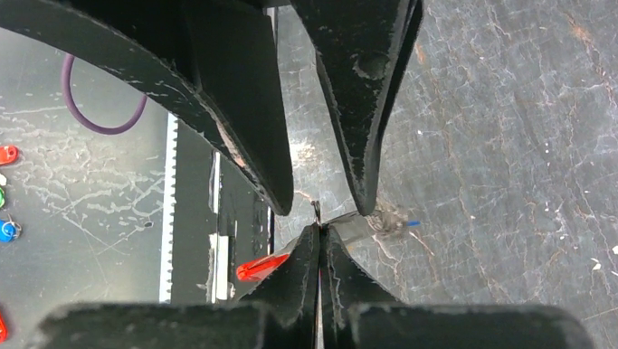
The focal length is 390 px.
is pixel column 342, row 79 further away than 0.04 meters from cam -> Yes.
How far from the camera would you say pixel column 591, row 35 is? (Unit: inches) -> 16.0 inches.
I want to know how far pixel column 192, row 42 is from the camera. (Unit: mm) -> 104 millimeters.
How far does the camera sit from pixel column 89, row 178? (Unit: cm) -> 47.8 centimeters.
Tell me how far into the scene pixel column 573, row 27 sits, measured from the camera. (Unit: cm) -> 41.0 centimeters.
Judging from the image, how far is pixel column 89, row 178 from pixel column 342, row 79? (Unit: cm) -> 47.1 centimeters.
